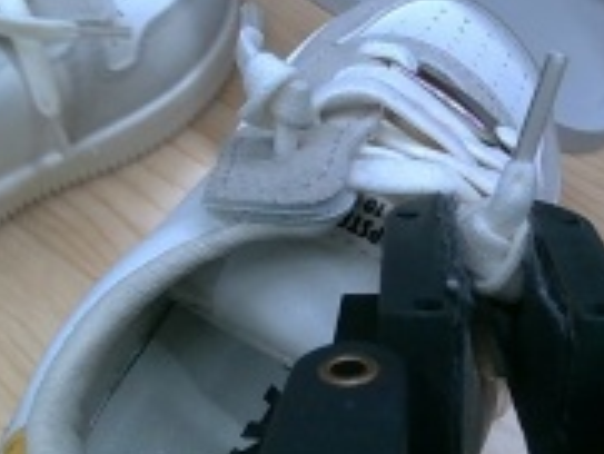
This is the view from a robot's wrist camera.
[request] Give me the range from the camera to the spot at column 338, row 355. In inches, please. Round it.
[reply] Somewhere near 3 in.
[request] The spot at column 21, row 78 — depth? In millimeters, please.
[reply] The camera is 183 mm from the spot at column 21, row 78.
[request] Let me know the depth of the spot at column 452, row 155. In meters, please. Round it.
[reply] Approximately 0.12 m.
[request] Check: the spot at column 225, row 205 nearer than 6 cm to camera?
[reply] No.
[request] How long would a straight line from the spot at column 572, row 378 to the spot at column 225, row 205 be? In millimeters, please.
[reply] My estimate is 65 mm.
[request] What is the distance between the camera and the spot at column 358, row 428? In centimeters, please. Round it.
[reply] Roughly 6 cm.
